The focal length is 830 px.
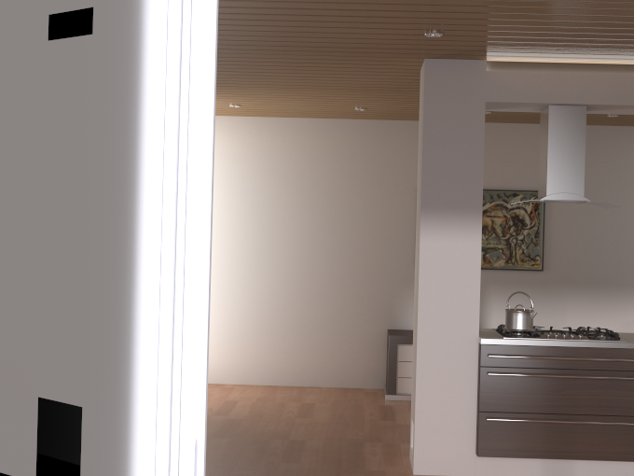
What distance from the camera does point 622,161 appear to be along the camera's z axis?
8156 millimetres

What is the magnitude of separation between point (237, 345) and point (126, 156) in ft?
21.5

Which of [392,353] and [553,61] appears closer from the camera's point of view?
[553,61]

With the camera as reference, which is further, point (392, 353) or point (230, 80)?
point (392, 353)

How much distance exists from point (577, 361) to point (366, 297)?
3296mm

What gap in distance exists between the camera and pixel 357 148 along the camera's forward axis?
27.2 feet

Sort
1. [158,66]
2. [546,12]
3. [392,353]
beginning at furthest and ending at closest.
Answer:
[392,353] → [546,12] → [158,66]

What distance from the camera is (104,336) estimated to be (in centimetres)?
196

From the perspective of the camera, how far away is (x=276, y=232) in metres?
8.35

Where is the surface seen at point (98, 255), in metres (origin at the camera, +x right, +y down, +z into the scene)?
(-0.51, 0.04, 1.95)

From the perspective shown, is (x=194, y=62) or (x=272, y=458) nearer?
(x=194, y=62)

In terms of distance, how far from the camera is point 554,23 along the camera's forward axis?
4.36 meters

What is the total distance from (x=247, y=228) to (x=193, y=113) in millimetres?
6405

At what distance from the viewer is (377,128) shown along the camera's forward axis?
8.29m

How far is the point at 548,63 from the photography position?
17.5ft

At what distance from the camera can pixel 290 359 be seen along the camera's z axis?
834 cm

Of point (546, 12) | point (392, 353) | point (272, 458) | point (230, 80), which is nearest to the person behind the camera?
point (546, 12)

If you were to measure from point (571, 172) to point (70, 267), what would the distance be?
4113 millimetres

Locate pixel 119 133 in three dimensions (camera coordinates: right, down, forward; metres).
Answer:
(-0.46, -0.24, 1.95)

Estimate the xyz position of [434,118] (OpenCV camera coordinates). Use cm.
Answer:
(76, -78, 534)

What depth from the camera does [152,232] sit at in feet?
6.39

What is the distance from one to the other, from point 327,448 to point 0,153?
443cm

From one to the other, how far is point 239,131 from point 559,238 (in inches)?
134
